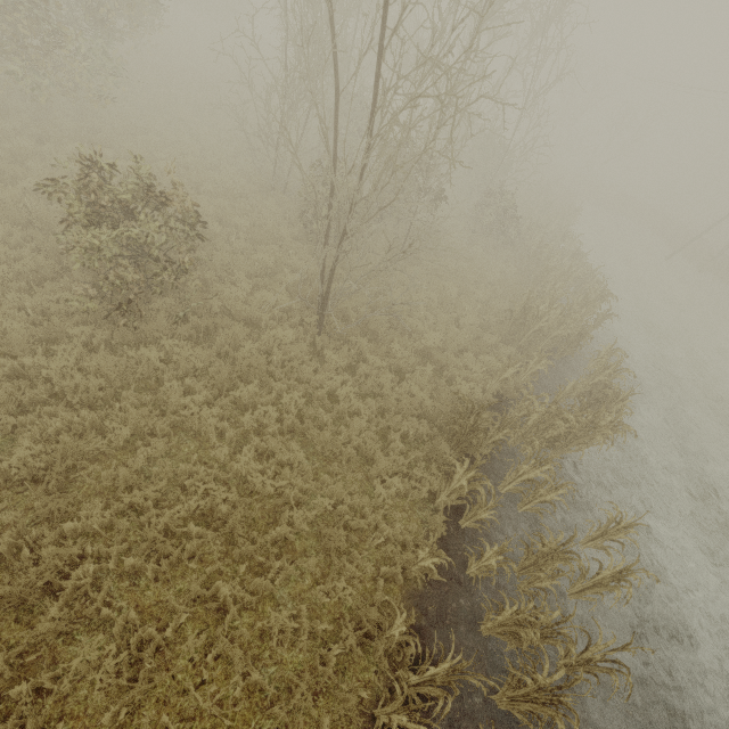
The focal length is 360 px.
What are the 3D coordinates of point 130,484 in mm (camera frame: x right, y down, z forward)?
(-3735, 1918, 5816)

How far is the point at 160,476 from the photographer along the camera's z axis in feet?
20.0

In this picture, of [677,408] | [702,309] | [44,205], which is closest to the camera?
[44,205]

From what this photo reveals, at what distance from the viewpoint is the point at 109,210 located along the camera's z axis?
741 cm

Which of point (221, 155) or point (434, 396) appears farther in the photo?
point (221, 155)

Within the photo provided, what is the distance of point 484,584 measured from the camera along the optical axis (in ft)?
21.6

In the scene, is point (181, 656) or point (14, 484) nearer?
point (181, 656)

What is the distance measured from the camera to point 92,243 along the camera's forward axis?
653cm

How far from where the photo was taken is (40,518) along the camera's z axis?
5.20m

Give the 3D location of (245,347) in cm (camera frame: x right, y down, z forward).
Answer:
(-264, -37, 807)

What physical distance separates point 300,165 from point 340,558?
818cm

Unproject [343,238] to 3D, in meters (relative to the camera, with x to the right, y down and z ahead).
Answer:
(-0.45, -2.70, 7.82)

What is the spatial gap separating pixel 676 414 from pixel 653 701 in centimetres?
1036

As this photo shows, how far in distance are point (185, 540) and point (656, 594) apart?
9.40 metres

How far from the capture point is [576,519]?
330 inches

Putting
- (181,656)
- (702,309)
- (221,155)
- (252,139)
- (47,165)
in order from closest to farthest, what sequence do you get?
(181,656)
(47,165)
(221,155)
(252,139)
(702,309)

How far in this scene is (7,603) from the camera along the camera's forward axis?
14.8 feet

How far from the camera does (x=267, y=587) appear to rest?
212 inches

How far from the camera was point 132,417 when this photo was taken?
6125mm

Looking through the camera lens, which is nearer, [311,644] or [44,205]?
[311,644]

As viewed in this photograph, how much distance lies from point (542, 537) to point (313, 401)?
5150 mm

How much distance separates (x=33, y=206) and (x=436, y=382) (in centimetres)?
1152

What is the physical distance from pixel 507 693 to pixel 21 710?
19.8ft
